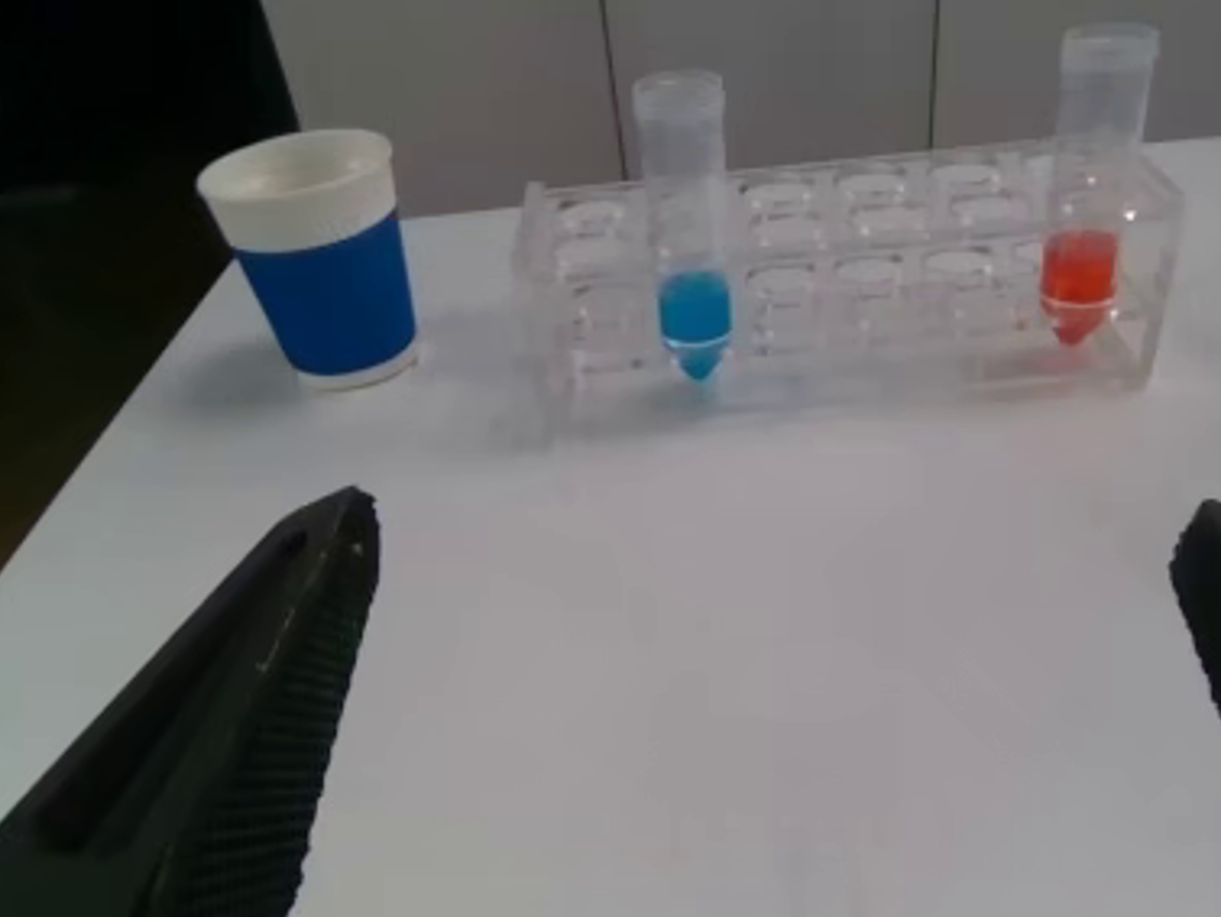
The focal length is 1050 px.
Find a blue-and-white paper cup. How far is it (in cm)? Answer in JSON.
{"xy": [319, 264], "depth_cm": 42.0}
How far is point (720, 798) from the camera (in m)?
0.28
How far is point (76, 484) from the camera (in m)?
0.43
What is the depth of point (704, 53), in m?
1.28
